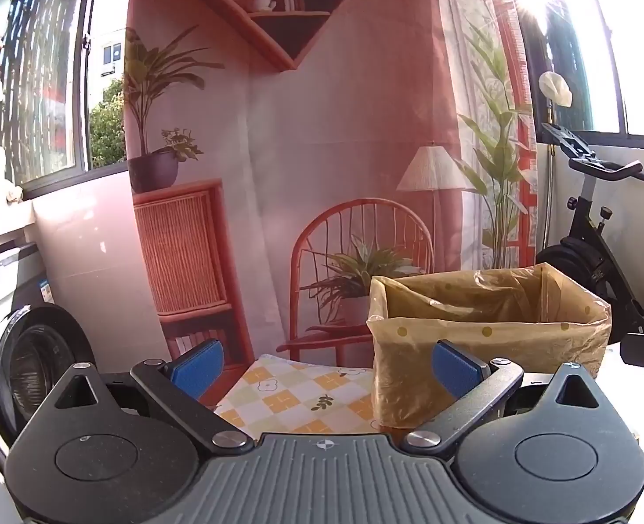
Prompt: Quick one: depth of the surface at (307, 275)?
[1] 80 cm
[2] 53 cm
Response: [1]

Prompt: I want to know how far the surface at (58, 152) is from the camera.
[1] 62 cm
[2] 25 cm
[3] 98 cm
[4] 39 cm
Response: [3]

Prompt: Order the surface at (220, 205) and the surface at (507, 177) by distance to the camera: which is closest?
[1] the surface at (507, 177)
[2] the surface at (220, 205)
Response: [2]

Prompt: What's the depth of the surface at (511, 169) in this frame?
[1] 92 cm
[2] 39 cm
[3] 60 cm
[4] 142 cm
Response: [1]

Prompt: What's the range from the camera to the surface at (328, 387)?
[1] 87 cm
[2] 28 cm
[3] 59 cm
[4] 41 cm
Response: [3]

